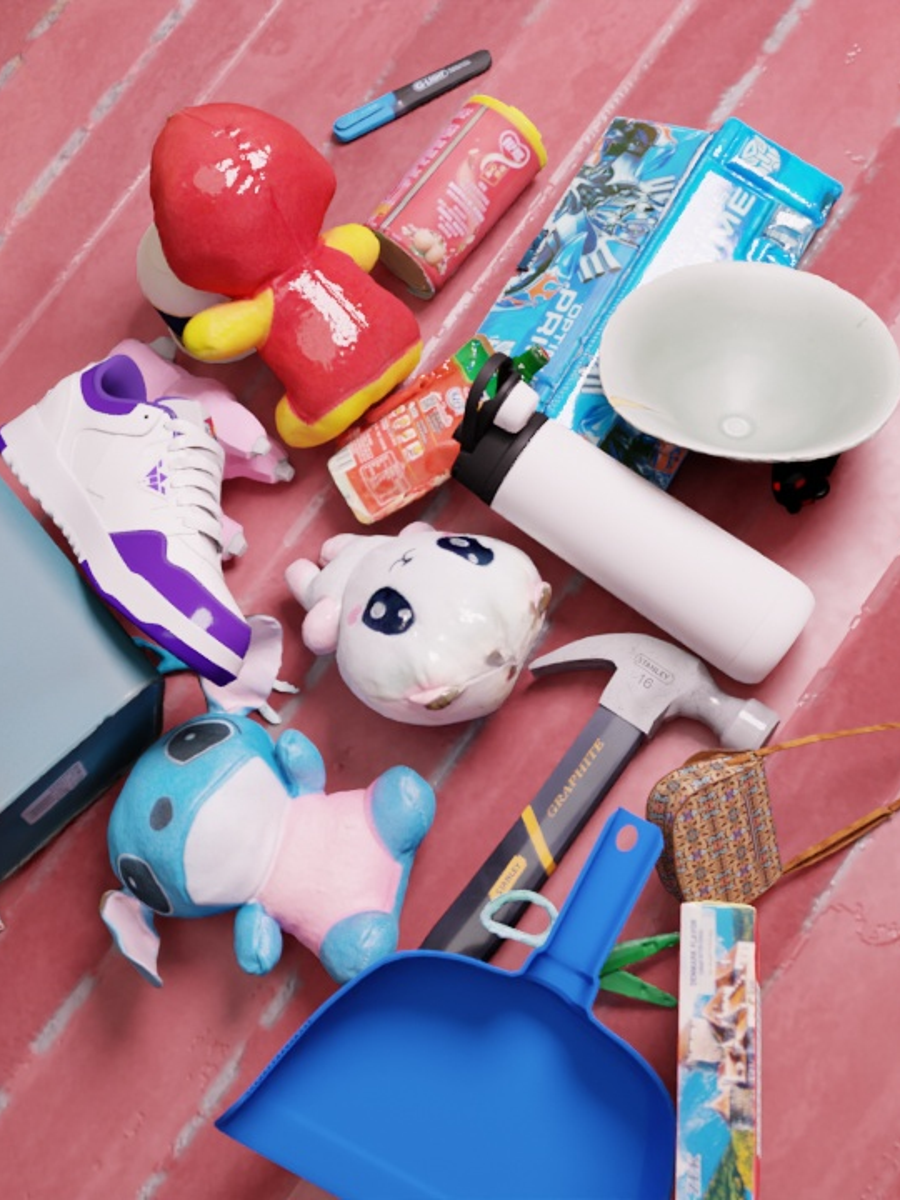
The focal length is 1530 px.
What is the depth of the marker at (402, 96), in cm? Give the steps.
Opposite edges: (332, 135), (491, 56)
Physical span across the line of sight: about 12.5 cm
Span in the image = sqrt((491 - 332)^2 + (135 - 56)^2) = 178 px
Depth = focal length * physical span / span in the image = 1530 * 12.5 / 178 = 107.4 cm
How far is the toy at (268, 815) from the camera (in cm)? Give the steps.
Opposite edges: (108, 822), (431, 822)
Physical span across the line of sight: about 19.1 cm
Span in the image = 431 - 108 = 323 px
Depth = focal length * physical span / span in the image = 1530 * 19.1 / 323 = 90.5 cm
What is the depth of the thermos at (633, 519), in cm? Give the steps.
Opposite edges: (466, 406), (787, 652)
Physical span across the line of sight: about 23.3 cm
Span in the image = sqrt((787 - 466)^2 + (652 - 406)^2) = 404 px
Depth = focal length * physical span / span in the image = 1530 * 23.3 / 404 = 88.2 cm
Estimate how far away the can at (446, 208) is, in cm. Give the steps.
Opposite edges: (525, 114), (390, 272)
Physical span across the line of sight: about 13.8 cm
Span in the image = sqrt((525 - 390)^2 + (272 - 114)^2) = 208 px
Depth = focal length * physical span / span in the image = 1530 * 13.8 / 208 = 101.5 cm
